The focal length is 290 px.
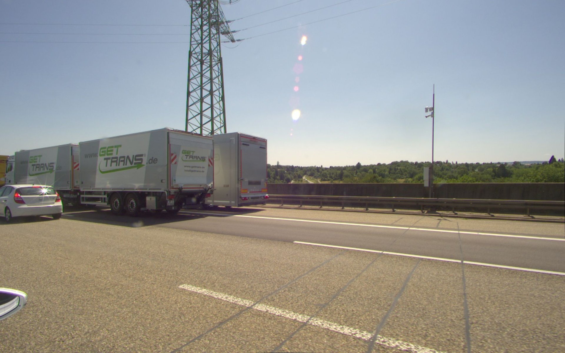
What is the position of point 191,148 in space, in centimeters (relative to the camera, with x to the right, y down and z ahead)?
(-397, -140, 1258)

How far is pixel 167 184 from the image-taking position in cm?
1172

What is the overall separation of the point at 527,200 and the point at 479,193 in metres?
1.75

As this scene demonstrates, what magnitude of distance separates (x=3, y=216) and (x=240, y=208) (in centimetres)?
1105

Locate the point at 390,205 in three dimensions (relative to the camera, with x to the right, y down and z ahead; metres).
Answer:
(5.80, 1.20, 15.56)

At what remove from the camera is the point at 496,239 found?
25.5 ft

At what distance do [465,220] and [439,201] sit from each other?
1.39 meters

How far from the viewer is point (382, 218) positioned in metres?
12.6

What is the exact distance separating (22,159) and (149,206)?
1384 centimetres

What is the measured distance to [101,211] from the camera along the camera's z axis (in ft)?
50.7

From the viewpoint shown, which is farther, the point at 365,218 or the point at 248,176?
the point at 248,176

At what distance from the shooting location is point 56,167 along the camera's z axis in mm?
17064

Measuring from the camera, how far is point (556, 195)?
1203cm

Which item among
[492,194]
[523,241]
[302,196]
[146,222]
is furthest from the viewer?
[302,196]

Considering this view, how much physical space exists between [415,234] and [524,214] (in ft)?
24.6

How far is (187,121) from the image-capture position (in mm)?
55175

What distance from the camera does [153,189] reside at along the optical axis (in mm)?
12288

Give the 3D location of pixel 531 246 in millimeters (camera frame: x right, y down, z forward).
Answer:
(6010, 1487, 6968)

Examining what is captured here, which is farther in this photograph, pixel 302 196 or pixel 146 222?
pixel 302 196

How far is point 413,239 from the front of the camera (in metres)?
7.84

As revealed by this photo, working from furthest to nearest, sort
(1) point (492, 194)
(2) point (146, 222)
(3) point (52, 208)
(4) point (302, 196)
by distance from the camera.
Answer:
(4) point (302, 196) → (1) point (492, 194) → (3) point (52, 208) → (2) point (146, 222)

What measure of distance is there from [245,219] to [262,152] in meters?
4.73

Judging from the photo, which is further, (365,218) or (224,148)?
(224,148)
